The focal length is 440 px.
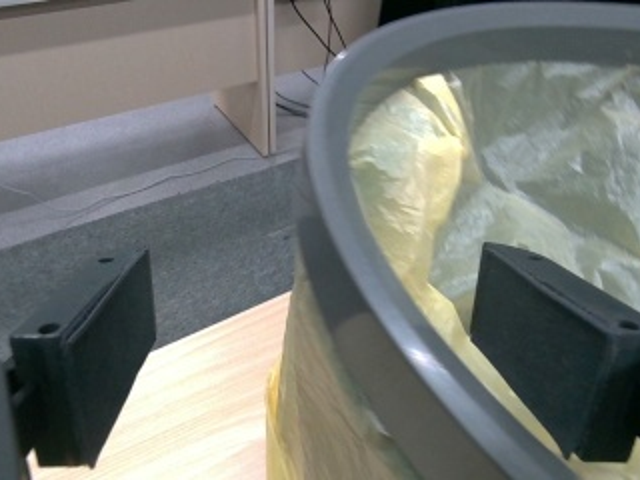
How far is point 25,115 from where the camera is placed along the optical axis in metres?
1.203

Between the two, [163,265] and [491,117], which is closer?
[491,117]

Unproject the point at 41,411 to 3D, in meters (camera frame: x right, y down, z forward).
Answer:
(-0.042, 0.025, 0.061)

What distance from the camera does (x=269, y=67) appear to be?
1534 millimetres

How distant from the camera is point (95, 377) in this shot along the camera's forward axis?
0.068 meters

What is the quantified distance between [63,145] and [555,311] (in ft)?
6.883

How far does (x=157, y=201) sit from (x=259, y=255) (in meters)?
0.475

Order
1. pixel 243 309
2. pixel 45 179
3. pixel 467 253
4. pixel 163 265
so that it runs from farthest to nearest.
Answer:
pixel 45 179 > pixel 163 265 > pixel 243 309 > pixel 467 253

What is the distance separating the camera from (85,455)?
6.5 cm

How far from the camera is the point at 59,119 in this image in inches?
49.82

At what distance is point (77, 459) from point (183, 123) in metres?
2.069

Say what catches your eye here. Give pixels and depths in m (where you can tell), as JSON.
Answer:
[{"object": "grey ring", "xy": [339, 261]}, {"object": "yellow bag", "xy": [559, 159], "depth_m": 0.222}, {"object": "table", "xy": [199, 399], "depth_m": 0.359}, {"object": "floor", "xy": [189, 231], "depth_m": 1.431}]

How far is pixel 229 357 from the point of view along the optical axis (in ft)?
1.279

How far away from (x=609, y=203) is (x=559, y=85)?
0.199 feet

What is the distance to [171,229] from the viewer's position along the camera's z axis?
4.696ft

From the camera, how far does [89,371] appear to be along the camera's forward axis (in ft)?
0.217

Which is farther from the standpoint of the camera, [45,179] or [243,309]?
[45,179]

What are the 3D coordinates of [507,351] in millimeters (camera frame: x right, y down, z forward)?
(38, 23, 92)
